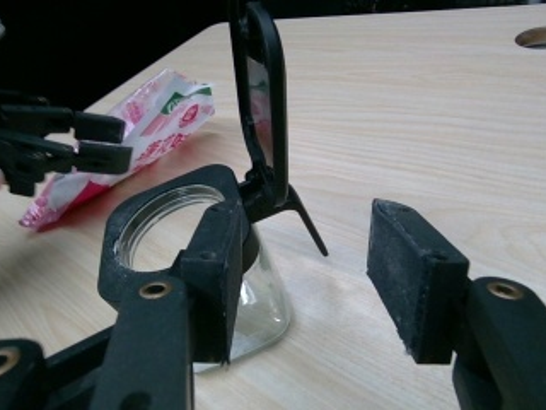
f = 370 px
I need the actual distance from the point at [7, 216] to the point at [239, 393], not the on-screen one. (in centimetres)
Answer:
The vector from the point at [7, 216] to the point at [239, 393] has a length of 34.7 cm.
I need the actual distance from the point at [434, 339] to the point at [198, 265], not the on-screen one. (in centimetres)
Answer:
The vector from the point at [434, 339] to the point at [198, 265] has a length of 5.0 cm.
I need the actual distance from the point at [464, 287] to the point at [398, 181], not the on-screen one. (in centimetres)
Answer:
The vector from the point at [464, 287] to the point at [398, 181] has a length of 21.1 cm.
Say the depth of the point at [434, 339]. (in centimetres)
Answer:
The point at [434, 339] lies at roughly 7.5 cm from the camera.
